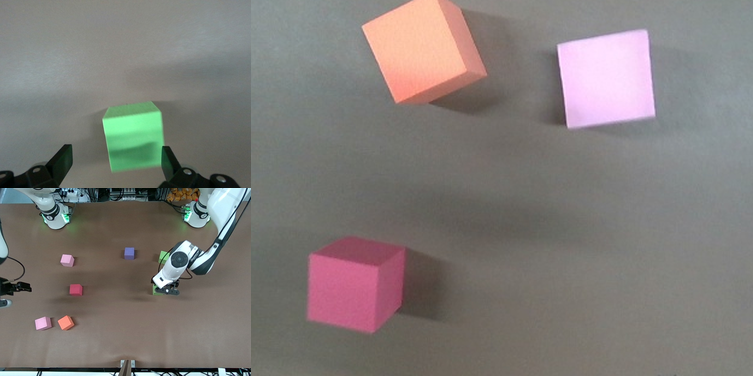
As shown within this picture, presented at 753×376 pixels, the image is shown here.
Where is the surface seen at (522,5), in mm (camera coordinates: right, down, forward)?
(18, -149, 390)

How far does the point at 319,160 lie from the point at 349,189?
0.124ft

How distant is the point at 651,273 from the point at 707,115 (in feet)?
0.472

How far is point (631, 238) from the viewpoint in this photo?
1.313 feet

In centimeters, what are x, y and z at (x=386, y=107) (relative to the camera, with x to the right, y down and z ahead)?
(-10.0, -7.0, 42.7)

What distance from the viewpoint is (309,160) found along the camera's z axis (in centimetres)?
45.1

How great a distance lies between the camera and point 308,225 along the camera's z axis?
1.520 feet

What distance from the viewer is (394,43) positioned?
1.148 ft

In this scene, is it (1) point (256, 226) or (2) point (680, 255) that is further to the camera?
(1) point (256, 226)

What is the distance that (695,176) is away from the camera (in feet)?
1.248

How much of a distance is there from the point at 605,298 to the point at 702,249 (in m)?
0.096

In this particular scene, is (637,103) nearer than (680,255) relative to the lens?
Yes

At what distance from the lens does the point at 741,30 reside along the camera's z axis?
35.6 centimetres

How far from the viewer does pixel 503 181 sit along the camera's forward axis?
0.416 m

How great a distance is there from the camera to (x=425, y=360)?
463 mm

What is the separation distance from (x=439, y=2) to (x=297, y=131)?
195 millimetres

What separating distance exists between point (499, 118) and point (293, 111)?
0.623 feet

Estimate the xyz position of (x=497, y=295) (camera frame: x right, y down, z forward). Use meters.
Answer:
(-0.004, 0.102, 0.435)

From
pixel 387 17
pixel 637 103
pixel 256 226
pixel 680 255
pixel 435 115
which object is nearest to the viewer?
pixel 637 103

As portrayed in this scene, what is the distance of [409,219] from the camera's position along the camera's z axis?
44.1 cm

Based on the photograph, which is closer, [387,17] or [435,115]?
[387,17]

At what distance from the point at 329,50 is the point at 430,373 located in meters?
0.316

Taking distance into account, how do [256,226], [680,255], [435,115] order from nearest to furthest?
[680,255] < [435,115] < [256,226]
